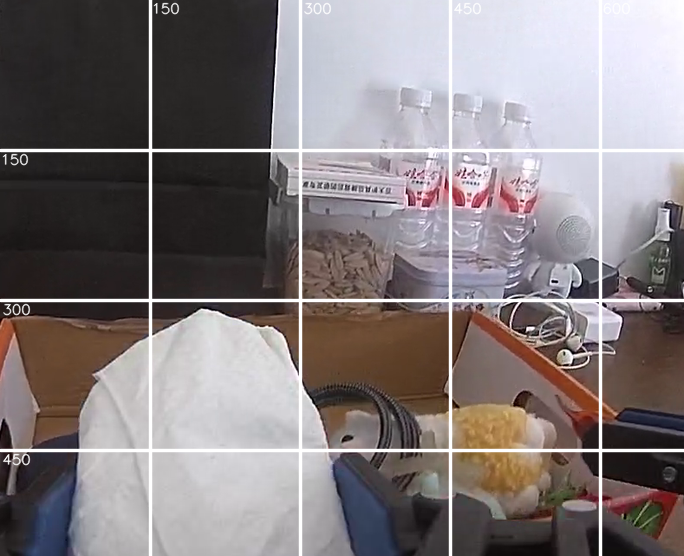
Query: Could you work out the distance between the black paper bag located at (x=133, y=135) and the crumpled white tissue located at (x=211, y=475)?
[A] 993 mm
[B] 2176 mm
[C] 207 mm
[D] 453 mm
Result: [D] 453 mm
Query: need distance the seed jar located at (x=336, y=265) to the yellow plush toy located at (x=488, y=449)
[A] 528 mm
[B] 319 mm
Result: [B] 319 mm
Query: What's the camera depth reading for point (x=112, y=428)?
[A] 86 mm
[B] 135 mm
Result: [B] 135 mm
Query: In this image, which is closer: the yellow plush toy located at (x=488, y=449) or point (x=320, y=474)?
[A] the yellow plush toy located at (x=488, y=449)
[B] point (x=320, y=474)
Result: [B] point (x=320, y=474)
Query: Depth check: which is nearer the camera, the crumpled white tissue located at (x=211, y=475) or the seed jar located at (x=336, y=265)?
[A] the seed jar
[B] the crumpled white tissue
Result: [B] the crumpled white tissue
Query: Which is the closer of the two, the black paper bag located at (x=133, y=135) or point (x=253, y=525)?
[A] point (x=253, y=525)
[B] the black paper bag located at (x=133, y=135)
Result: [A] point (x=253, y=525)
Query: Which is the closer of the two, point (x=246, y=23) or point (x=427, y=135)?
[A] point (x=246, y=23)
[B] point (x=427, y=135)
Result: [A] point (x=246, y=23)
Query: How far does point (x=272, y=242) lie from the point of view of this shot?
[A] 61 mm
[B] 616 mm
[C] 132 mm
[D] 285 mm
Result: [B] 616 mm
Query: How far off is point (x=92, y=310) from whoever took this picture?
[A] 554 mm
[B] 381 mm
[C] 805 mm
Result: [A] 554 mm
